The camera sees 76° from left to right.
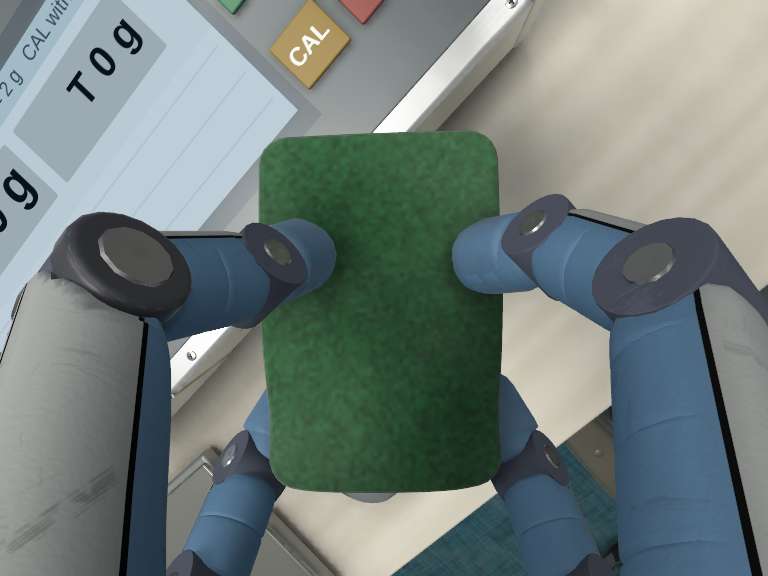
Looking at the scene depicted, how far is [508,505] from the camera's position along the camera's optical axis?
13.2 cm

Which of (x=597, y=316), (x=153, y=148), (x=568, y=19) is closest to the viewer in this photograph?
(x=597, y=316)

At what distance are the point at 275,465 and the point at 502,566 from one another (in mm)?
691

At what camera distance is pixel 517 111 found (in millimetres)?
324

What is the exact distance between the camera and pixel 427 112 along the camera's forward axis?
246 mm

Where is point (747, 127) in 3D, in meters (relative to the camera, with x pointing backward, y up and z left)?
(-0.309, 0.100, -0.226)

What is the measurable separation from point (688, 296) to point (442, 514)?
0.372 meters

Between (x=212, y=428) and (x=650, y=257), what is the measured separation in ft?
1.288

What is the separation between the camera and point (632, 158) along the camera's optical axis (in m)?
0.320

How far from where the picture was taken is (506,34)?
24.2cm

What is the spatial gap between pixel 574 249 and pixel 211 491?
10.9 centimetres

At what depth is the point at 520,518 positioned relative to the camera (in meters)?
0.127

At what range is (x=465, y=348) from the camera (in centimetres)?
12.8

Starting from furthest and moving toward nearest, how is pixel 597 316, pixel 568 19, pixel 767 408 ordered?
pixel 568 19, pixel 597 316, pixel 767 408

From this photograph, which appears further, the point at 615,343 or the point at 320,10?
the point at 320,10

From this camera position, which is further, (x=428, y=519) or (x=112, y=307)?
(x=428, y=519)

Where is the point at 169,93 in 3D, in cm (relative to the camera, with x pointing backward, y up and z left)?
(-25.8, 10.1, 11.2)

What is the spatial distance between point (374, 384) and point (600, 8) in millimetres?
299

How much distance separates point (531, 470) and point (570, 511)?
0.043 ft

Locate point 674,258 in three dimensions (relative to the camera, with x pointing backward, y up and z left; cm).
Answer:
(-6.6, 0.4, -3.9)

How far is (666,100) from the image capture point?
0.311 metres

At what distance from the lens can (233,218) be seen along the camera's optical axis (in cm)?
26.8
